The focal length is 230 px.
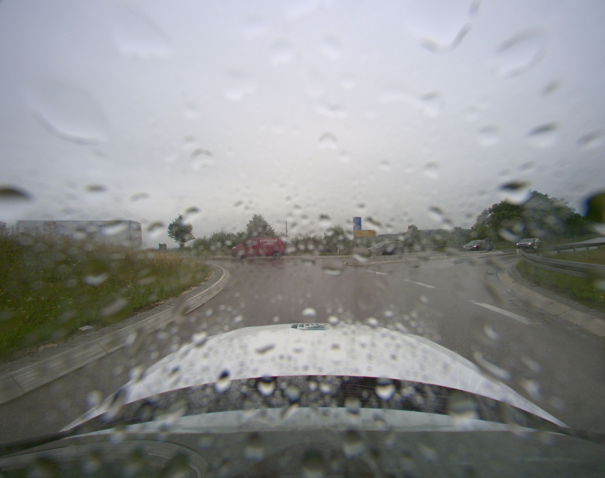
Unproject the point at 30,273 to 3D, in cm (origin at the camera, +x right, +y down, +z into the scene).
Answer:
(-659, 84, 541)

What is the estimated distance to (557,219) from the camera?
73.2 metres

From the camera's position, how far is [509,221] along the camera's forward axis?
196 feet

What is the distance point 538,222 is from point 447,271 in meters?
75.7

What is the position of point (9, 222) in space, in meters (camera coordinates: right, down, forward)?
(-24.51, -1.23, 18.67)

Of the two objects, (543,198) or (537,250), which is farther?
(543,198)

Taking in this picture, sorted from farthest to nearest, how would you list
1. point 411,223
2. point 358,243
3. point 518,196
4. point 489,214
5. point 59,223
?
point 489,214 → point 518,196 → point 411,223 → point 358,243 → point 59,223

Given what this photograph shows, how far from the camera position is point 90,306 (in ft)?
14.0

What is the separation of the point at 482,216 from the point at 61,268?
91734 mm

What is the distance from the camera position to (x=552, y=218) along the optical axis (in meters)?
63.4

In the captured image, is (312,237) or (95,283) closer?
(95,283)

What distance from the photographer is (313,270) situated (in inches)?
457

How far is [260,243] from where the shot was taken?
66.0 ft

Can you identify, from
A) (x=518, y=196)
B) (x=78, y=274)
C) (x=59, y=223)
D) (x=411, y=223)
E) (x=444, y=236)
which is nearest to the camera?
(x=78, y=274)

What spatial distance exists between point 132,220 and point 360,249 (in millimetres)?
26412

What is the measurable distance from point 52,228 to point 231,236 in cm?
1957

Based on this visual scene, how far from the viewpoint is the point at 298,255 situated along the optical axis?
23195 millimetres

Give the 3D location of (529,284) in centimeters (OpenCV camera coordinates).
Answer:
(643, 133, 652)

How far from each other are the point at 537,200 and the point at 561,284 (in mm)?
81930

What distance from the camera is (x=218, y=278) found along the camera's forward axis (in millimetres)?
8181

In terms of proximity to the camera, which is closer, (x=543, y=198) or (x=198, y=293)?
(x=198, y=293)

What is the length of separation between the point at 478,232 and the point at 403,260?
4338 cm

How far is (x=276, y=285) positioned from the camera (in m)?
7.74
